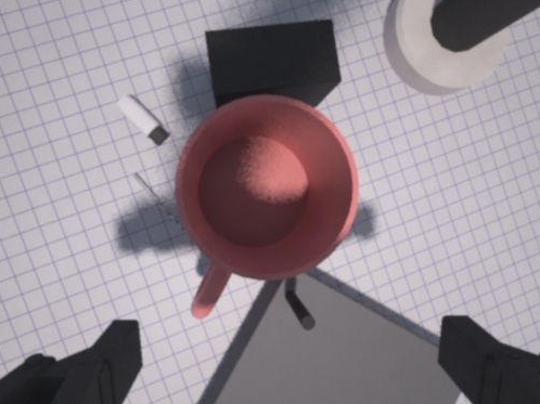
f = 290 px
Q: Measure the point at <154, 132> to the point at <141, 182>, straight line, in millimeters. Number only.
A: 35
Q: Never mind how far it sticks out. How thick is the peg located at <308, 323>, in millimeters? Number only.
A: 7
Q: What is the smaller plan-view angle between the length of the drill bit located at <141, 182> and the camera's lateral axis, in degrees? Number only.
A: 50
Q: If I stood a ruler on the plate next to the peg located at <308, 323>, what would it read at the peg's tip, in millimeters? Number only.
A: 42
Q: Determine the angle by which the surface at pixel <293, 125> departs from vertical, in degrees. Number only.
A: 0
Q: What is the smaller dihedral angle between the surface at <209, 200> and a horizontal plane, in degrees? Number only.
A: 0
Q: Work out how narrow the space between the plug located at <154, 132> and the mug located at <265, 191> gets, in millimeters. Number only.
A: 28
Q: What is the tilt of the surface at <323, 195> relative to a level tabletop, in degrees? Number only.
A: 90
